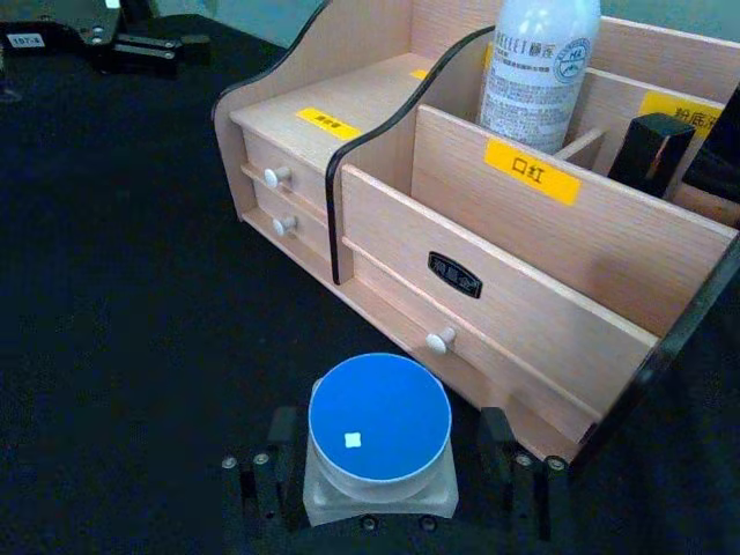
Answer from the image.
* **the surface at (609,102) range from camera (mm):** 232
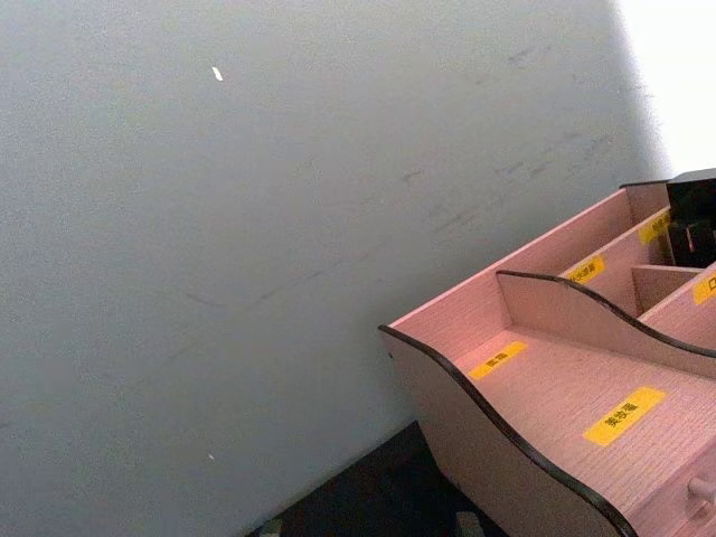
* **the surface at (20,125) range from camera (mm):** 300
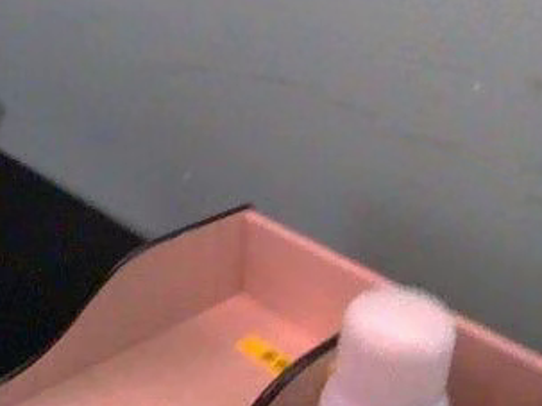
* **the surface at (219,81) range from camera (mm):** 520
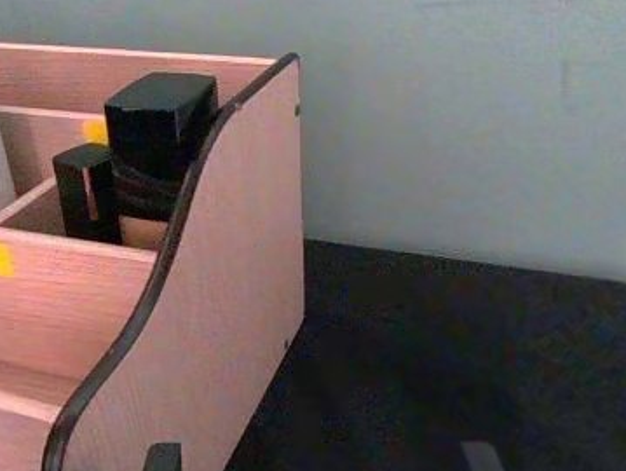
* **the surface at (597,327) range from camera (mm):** 348
